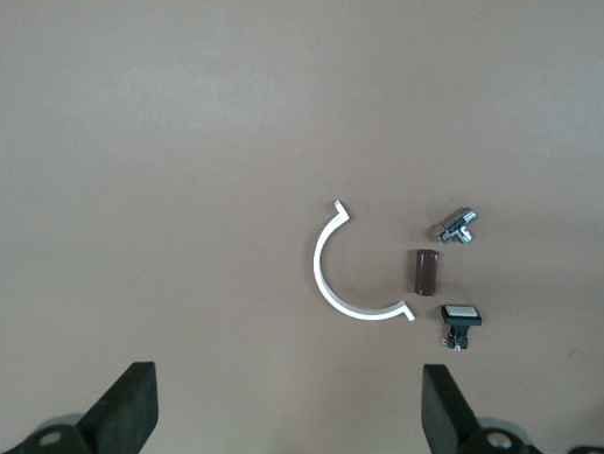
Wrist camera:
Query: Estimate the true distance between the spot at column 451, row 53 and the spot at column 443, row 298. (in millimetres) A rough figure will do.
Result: 341 millimetres.
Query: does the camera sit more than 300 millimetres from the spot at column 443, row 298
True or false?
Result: True.
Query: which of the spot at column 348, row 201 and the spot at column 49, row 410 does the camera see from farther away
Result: The spot at column 49, row 410.
